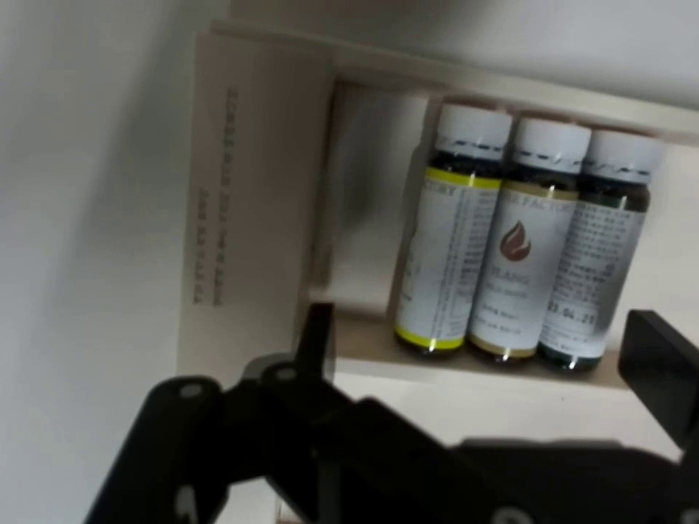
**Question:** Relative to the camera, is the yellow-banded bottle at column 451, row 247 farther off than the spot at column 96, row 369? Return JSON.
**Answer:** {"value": false}

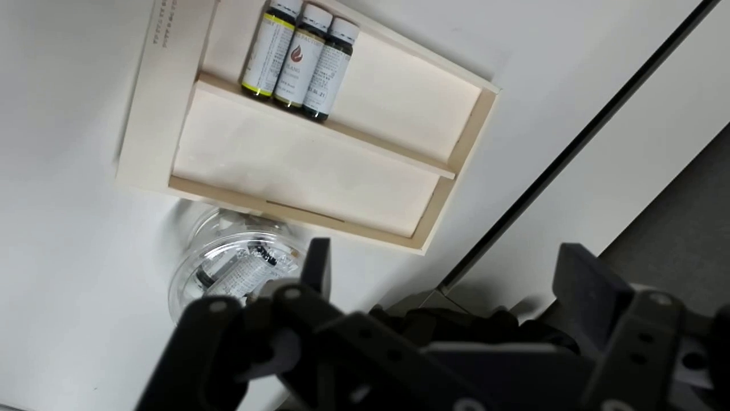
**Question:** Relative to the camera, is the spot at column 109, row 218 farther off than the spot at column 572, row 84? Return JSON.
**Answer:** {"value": false}

